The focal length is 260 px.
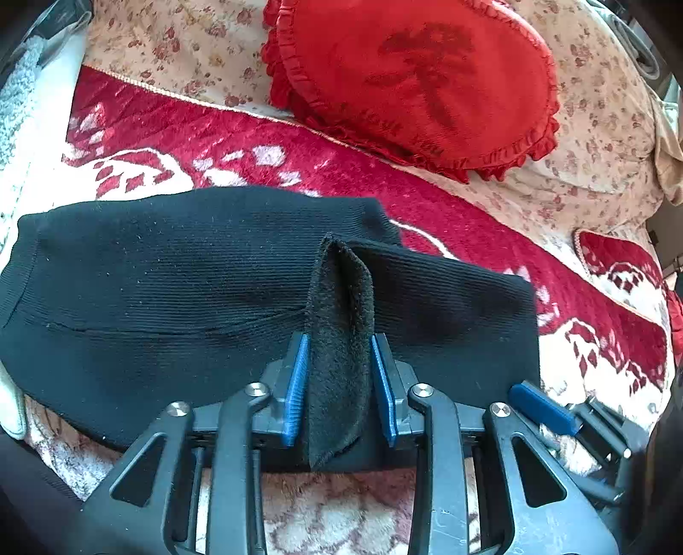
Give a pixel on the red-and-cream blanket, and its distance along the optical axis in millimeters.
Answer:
[265,141], 203 millimeters

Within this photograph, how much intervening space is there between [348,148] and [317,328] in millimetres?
198

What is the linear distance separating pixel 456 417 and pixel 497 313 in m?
0.107

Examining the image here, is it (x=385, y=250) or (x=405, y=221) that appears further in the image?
(x=405, y=221)

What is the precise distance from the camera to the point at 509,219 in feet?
1.050

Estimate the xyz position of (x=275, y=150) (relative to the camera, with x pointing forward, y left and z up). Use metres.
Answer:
(0.198, 0.052, 0.108)

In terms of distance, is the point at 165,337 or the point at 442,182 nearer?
the point at 165,337

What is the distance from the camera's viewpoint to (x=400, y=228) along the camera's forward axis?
0.197 m

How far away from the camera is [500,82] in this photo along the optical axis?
196 mm

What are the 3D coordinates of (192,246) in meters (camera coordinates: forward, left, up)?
(0.119, 0.074, 0.017)

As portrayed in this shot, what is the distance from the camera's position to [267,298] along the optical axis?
0.410 feet

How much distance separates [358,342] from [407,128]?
263mm

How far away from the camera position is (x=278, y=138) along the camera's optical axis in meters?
0.213

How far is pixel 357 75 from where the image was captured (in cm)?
22.0

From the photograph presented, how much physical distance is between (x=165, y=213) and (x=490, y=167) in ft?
1.297

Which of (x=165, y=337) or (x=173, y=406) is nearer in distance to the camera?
(x=173, y=406)

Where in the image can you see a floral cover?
(170, 38)

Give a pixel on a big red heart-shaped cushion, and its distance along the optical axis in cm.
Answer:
(418, 81), 21.5 cm

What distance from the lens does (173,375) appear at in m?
0.101

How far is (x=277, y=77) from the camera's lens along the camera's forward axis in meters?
0.256
